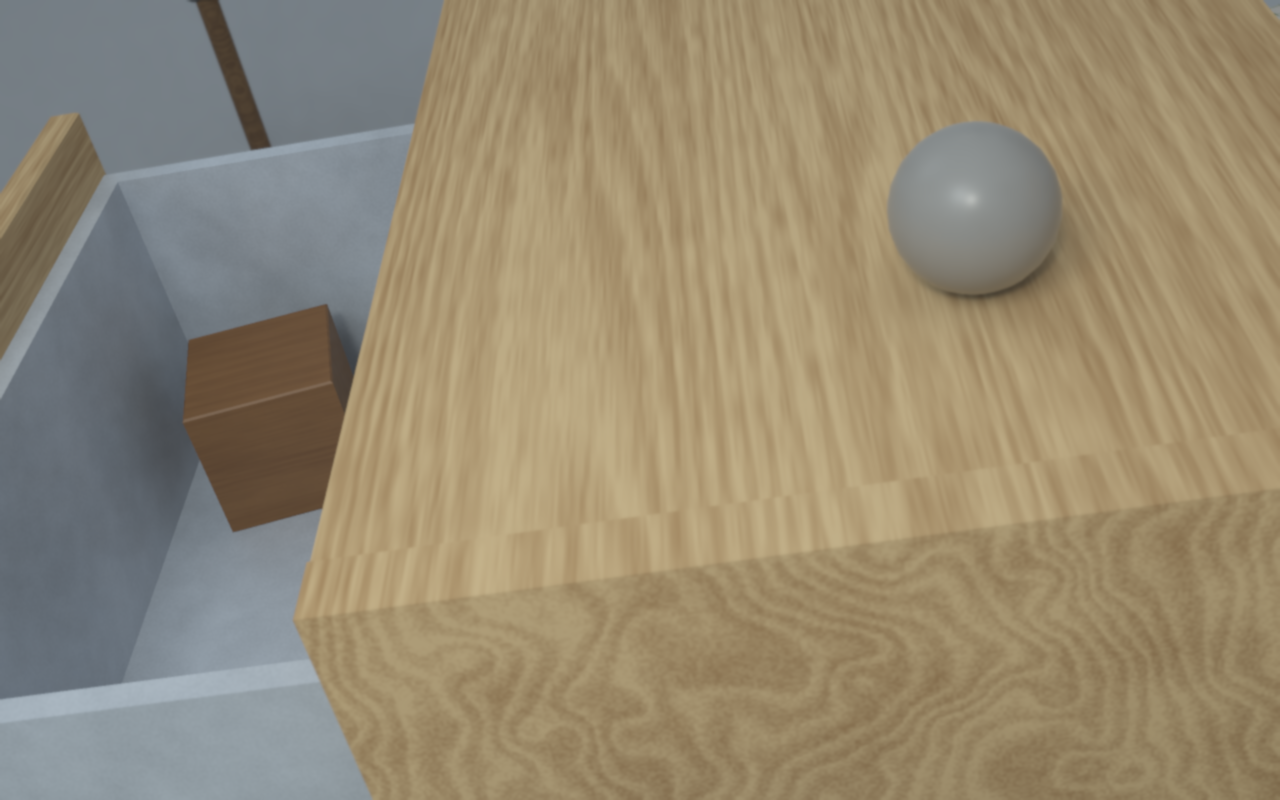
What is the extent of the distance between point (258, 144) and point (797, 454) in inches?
73.15

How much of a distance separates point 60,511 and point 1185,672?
0.370 m

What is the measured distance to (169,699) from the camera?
36.8 cm

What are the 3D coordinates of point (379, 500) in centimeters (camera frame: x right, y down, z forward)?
(-5.8, 2.2, 33.9)

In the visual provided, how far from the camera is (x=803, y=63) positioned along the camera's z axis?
0.474 metres

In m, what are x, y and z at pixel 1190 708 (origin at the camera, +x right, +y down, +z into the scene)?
(0.120, 0.067, 0.331)

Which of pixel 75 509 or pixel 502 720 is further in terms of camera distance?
pixel 75 509

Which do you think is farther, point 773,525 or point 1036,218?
point 1036,218

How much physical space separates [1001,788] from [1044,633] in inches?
1.98

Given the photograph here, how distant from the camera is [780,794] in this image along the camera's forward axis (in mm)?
347

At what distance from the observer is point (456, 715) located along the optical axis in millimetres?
330

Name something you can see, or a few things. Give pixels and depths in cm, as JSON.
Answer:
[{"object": "cube", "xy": [268, 413], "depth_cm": 57.3}]

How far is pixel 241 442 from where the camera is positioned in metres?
0.578

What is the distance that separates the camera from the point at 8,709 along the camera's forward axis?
37.6 centimetres

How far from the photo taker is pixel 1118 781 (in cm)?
34.5

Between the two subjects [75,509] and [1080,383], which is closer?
[1080,383]

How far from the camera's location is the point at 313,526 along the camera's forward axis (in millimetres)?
597

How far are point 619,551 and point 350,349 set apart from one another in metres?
0.367
